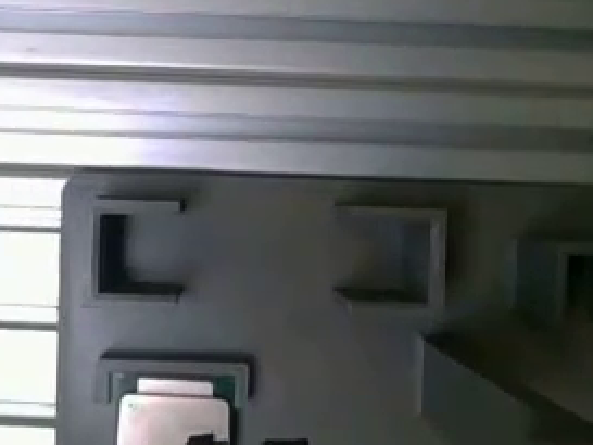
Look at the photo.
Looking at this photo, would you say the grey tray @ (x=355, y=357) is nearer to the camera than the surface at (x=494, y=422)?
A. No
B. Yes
A
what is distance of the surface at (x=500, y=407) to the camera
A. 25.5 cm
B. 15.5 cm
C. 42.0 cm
A
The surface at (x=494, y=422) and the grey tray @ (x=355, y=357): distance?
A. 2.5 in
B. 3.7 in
B
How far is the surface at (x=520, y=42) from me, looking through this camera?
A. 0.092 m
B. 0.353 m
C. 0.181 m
B
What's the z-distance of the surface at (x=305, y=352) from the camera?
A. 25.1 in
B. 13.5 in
B
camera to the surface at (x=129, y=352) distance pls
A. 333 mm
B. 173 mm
A
